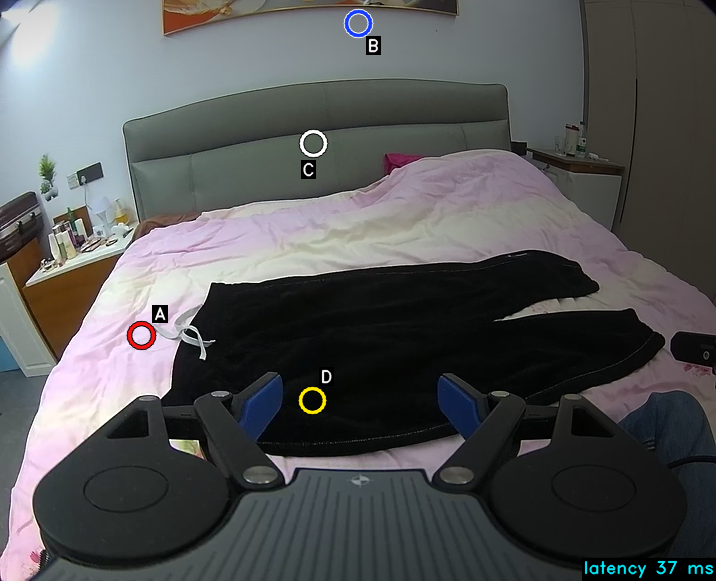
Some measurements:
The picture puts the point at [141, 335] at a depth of 58.0cm.
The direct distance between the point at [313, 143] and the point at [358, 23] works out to 69.7cm.
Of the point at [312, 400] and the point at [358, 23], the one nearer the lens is the point at [312, 400].
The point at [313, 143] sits 130.1cm from the camera.
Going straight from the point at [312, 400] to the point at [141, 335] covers 41.5cm.
